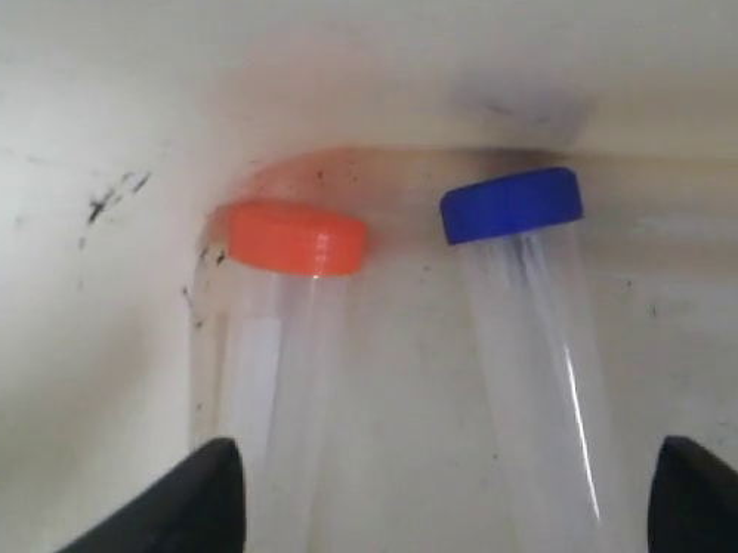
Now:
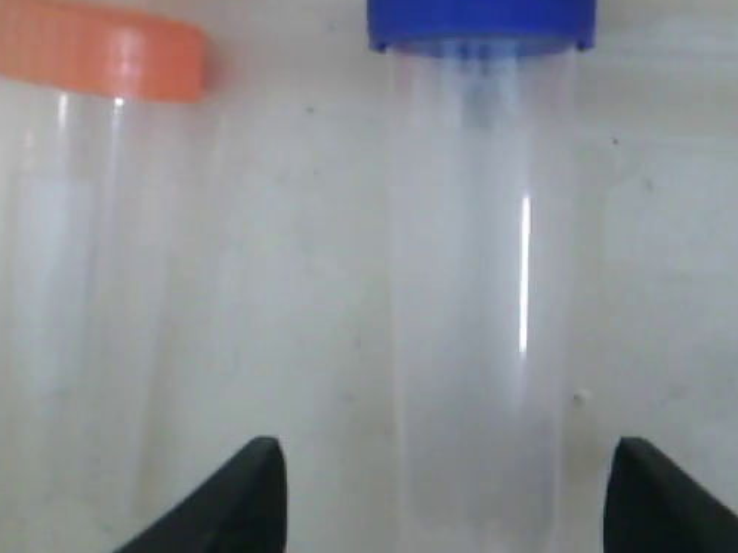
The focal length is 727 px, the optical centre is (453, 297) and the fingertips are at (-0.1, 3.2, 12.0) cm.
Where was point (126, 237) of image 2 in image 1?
[311, 362]
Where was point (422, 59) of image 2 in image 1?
[485, 248]
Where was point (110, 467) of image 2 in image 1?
[290, 517]
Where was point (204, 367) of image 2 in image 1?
[360, 444]
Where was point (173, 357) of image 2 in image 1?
[339, 438]
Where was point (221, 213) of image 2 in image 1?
[369, 341]
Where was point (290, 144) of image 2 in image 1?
[413, 291]
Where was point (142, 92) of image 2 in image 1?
[328, 270]
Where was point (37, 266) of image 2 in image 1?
[252, 383]
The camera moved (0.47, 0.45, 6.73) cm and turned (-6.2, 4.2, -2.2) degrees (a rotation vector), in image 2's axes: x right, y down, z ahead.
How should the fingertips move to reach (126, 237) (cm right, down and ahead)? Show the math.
Match in image 1: (311, 362)
Lens distortion: small
Without the rotation = (311, 362) rotated by (6.2, -4.2, 2.2) degrees = (254, 277)
Shift in x = 254 − 126 = 128 px
Pixels from centre = 254 − 453 = -199 px
Depth = (focal length × move right − pixels from centre × move ahead) / shift = (727 × 0.47 − (-199) × 6.73) / 128 = (341.69 − (-1339.27)) / 128 = 1680.96 / 128 = 13.1 cm
Right of the camera = (x − centre x) × depth / focal length = (126 − 453) × 13.1 / 727 = -5.9 cm
Down from the camera = (y − centre y) × depth / focal length = (237 − 297) × 13.1 / 727 = -1.1 cm
Offset = (right, down, depth) − fingertips = (-5.9, -1.1, 13.1) − (-0.1, 3.2, 12.0) = (-5.8, -4.3, 1.1) cm
Between the fingers? no
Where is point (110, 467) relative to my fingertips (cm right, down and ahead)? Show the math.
Match in image 1: (290, 517)
Lens distortion: small
Without the rotation = (290, 517) rotated by (6.2, -4.2, 2.2) degrees = (231, 430)
Shift in x = 231 − 110 = 121 px
Pixels from centre = 231 − 453 = -222 px
Depth = (focal length × move right − pixels from centre × move ahead) / shift = (727 × 0.47 − (-222) × 6.73) / 121 = (341.69 − (-1494.06)) / 121 = 1835.75 / 121 = 15.2 cm
Right of the camera = (x − centre x) × depth / focal length = (110 − 453) × 15.2 / 727 = -7.2 cm
Down from the camera = (y − centre y) × depth / focal length = (467 − 297) × 15.2 / 727 = 3.6 cm
Offset = (right, down, depth) − fingertips = (-7.2, 3.6, 15.2) − (-0.1, 3.2, 12.0) = (-7.1, 0.4, 3.2) cm
Between the fingers? no
